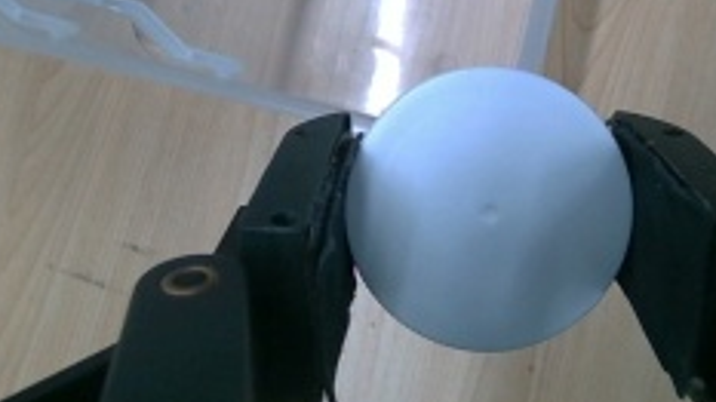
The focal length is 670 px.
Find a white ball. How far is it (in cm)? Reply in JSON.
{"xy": [490, 191], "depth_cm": 8.8}
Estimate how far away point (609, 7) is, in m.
0.279
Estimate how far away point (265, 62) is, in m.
0.295
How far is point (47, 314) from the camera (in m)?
0.302
